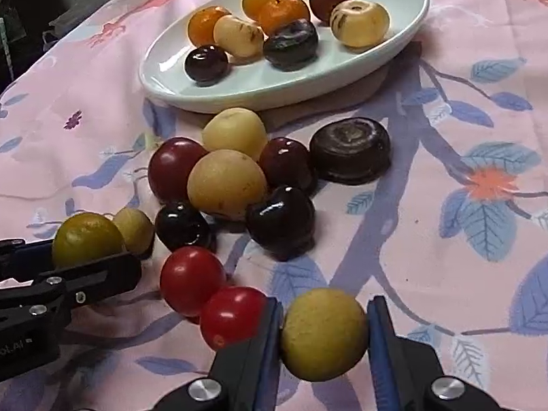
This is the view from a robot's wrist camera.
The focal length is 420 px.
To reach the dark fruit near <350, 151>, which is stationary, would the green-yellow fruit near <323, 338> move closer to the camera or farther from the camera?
farther

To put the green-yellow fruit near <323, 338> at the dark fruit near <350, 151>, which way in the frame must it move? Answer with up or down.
up

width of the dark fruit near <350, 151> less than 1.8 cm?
no

